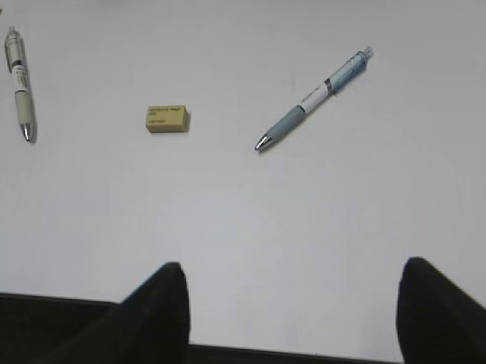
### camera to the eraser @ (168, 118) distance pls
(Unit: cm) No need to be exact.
39 centimetres.

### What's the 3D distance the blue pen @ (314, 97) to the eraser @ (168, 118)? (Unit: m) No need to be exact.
0.12 metres.

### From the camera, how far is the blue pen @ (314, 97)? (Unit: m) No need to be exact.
0.39 metres.

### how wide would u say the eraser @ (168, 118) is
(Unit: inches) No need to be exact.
1 inch.

